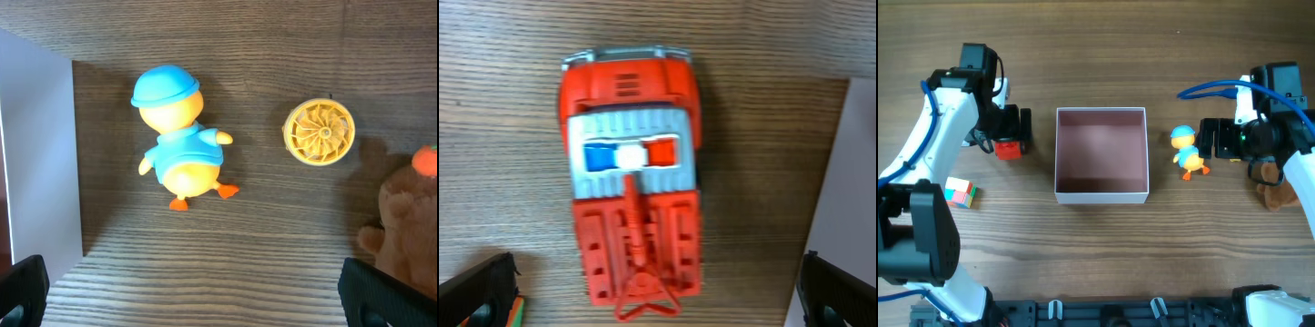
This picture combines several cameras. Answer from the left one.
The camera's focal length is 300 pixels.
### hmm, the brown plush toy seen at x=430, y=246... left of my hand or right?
The brown plush toy seen at x=430, y=246 is positioned to the gripper's right.

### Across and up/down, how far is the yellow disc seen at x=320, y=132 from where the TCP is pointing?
Relative to where the gripper currently aims, the yellow disc seen at x=320, y=132 lies 9.1 cm right and 0.1 cm up.

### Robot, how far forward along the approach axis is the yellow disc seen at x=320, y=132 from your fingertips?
The along-axis distance from the fingertips to the yellow disc seen at x=320, y=132 works out to 13.5 cm.

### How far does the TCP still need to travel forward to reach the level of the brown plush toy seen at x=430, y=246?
Moving straight along its axis, the tool tip reaches the level of the brown plush toy seen at x=430, y=246 after 7.5 cm.

